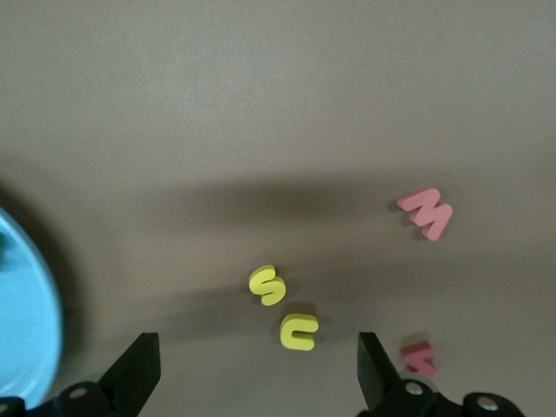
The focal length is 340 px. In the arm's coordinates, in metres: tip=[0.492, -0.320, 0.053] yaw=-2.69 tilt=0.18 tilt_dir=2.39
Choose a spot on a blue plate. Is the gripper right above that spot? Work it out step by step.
Blue plate: pixel (29, 301)
Spot straight below the gripper: (259, 288)
Offset right in the image ~ -0.140 m
Offset up in the image ~ 0.000 m
Image right, in the arm's axes = (cos(yaw), sin(yaw)) = (cos(-2.69), sin(-2.69)) = (-0.900, -0.436)
Image up, in the arm's axes = (-sin(yaw), cos(yaw)) = (0.436, -0.900)
Move = offset right * image right + offset up * image up = -0.140 * (-0.900, -0.436) + 0.000 * (0.436, -0.900) = (0.126, 0.061) m
New position = tip + move = (0.492, -0.320) + (0.126, 0.061) = (0.618, -0.259) m
Length of the move = sqrt(0.126**2 + 0.061**2) = 0.140 m
Lined up (within 0.02 m)? 0.140 >= 0.02, so no
